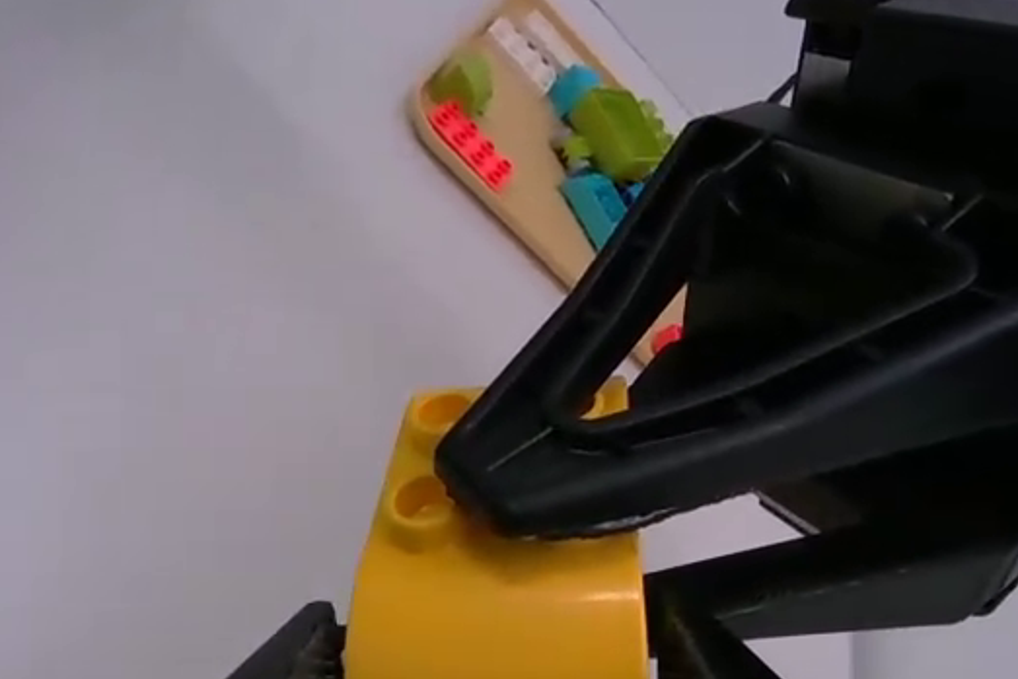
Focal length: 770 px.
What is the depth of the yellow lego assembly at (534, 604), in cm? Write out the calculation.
Physical span ≈ 3.1 cm
Edge pixels: (351, 604), (645, 604)
Apparent span = 645 - 351 = 294 px
Distance from the camera = focal length · physical span / apparent span = 770 · 3.1 / 294 = 8.1 cm
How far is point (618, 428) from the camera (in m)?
0.083
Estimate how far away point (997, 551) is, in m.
0.110
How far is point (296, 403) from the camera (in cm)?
33.8
